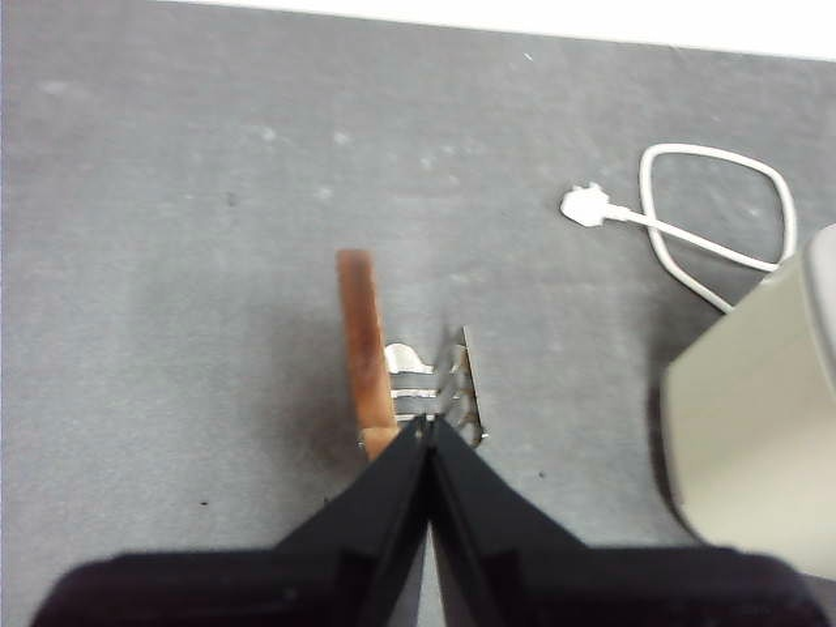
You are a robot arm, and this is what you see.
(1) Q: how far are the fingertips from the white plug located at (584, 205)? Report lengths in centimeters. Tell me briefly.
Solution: Approximately 45.0 cm.
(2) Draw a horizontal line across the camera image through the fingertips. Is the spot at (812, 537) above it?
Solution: No.
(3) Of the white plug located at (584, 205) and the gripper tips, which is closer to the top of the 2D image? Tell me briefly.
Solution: The white plug located at (584, 205) is nearer the top of the 2D image than the gripper tips.
